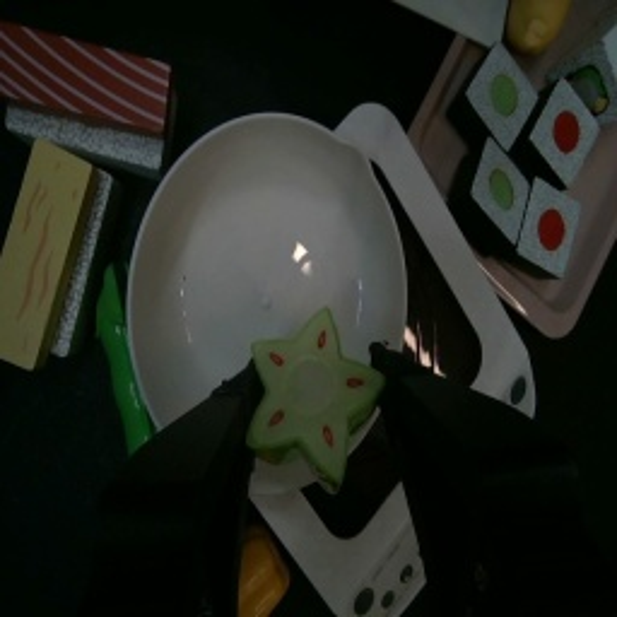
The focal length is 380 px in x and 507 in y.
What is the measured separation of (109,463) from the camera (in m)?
0.204

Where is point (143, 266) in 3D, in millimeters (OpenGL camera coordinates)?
(-67, 14, -153)

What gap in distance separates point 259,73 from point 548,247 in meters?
0.196

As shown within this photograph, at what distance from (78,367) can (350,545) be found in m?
0.167

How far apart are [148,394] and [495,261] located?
21.8 centimetres

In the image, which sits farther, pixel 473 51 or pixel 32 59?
pixel 473 51

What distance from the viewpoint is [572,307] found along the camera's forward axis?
0.256 m

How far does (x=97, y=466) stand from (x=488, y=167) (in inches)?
10.22

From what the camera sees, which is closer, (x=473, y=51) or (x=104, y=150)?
(x=104, y=150)

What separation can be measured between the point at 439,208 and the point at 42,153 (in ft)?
0.680

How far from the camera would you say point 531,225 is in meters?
0.236

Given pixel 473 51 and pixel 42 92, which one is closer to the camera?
pixel 42 92

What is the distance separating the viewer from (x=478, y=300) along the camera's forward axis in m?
0.231

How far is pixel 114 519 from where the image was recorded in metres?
0.069

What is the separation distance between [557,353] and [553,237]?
0.068m

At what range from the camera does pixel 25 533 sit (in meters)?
0.198

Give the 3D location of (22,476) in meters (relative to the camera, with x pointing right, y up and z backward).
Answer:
(-0.151, -0.065, -0.197)

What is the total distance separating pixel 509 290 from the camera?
0.248m

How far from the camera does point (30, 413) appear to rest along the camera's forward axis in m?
0.196

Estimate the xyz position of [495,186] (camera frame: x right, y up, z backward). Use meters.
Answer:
(0.114, 0.057, -0.230)

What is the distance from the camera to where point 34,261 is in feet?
0.565
